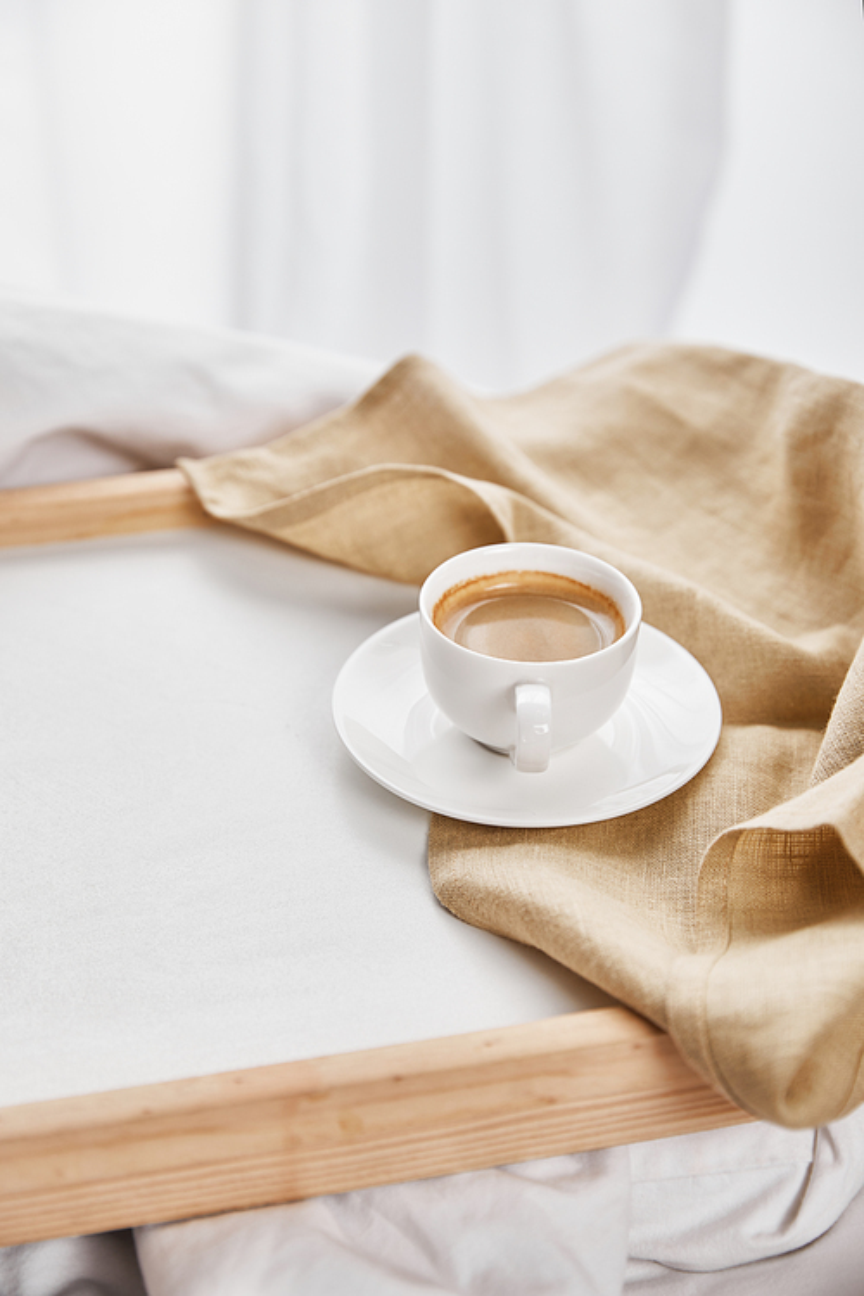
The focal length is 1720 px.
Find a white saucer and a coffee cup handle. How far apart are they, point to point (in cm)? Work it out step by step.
White saucer: at (489, 778), depth ≈ 66.6 cm
Coffee cup handle: at (533, 728), depth ≈ 62.8 cm
Difference in the image plane ≈ 2.6 cm
Depth difference = 66.6 - 62.8 = 3.8 cm
Straight-line distance = √(difference in the image plane² + depth difference²) = √(2.6² + 3.8²) = 4.6 cm
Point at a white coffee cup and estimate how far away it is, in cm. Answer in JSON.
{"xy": [527, 686], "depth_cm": 63.5}
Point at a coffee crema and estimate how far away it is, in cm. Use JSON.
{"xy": [529, 617], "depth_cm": 70.0}
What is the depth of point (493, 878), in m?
0.62
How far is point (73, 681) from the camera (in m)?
0.74
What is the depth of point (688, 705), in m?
0.70
